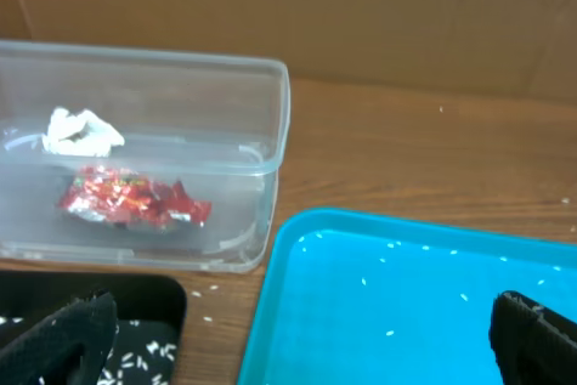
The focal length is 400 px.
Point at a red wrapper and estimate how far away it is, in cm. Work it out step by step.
Location: (116, 197)
Endpoints: (69, 189), (210, 211)
Size in the image = sqrt((210 - 69)^2 + (211 - 189)^2) = 143 px
Physical size ≈ 9.8 cm
Depth = focal length * physical size / size in the image = 400 * 9.8 / 143 = 27.4 cm
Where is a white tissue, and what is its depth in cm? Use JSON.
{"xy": [80, 135], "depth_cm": 39.3}
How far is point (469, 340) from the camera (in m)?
0.28
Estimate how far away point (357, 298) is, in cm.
30.6
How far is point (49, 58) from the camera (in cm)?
39.4
